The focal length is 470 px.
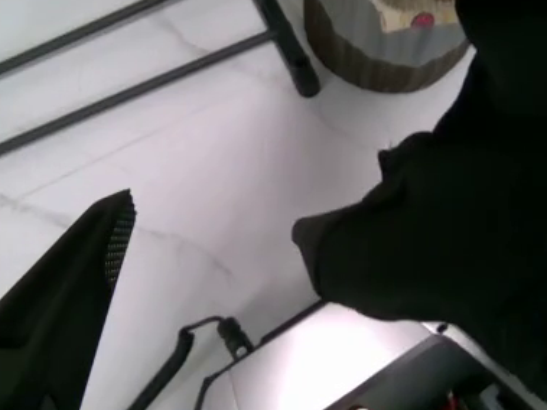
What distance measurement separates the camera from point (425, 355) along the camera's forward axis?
1.662 feet

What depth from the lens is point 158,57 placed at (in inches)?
34.68

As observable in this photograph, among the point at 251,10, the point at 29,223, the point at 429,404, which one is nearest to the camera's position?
the point at 429,404

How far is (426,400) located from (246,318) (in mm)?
325

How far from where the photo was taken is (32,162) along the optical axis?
82.0cm

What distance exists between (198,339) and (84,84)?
0.508 metres

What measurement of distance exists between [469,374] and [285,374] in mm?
207

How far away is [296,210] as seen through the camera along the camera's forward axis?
0.797 meters

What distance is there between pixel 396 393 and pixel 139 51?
0.733m

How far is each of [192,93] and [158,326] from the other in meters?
0.417

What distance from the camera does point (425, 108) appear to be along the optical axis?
851 mm

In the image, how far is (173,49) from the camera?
88.6 cm

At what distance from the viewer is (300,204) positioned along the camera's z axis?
2.630 feet

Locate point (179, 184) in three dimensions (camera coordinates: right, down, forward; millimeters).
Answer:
(-161, -35, 812)

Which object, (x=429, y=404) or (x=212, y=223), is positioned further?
(x=212, y=223)

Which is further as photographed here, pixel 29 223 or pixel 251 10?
pixel 251 10

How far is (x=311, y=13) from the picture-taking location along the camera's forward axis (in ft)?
2.628

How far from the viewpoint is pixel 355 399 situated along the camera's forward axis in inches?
19.33

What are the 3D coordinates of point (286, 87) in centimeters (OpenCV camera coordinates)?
(2.4, -21.4, 86.2)

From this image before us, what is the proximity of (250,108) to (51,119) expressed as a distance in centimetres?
36.0

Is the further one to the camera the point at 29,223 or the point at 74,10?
the point at 74,10

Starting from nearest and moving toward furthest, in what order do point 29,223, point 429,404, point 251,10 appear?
point 429,404
point 29,223
point 251,10

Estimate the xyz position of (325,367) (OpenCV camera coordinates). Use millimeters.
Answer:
(56, 176, 500)
